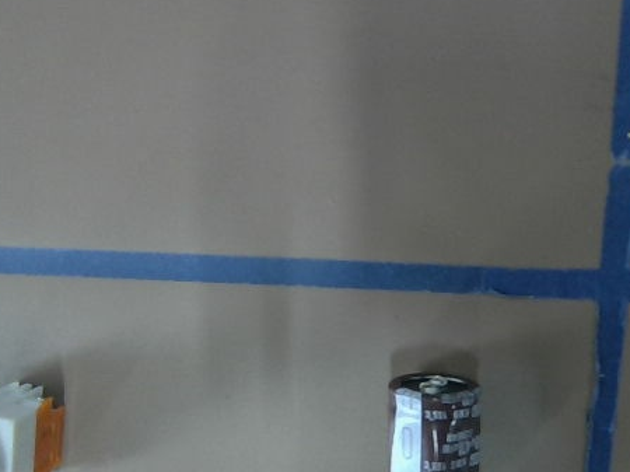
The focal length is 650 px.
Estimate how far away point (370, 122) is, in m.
0.213
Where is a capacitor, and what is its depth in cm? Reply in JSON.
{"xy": [436, 406], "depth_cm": 19.7}
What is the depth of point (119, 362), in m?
0.237
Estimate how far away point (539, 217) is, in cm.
21.2
